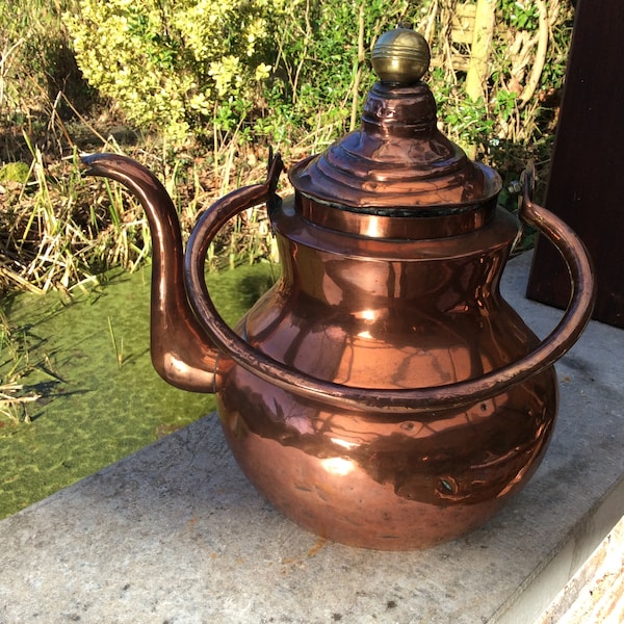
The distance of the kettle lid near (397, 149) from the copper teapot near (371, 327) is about 123 millimetres.
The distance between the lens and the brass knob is 705 millimetres.
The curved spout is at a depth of 813 millimetres.
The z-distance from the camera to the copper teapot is 724 millimetres.
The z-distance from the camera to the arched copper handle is 655 millimetres.
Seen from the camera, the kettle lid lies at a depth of 719 millimetres.
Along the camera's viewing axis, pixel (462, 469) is 722 millimetres out.
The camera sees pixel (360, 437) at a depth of 711 millimetres.
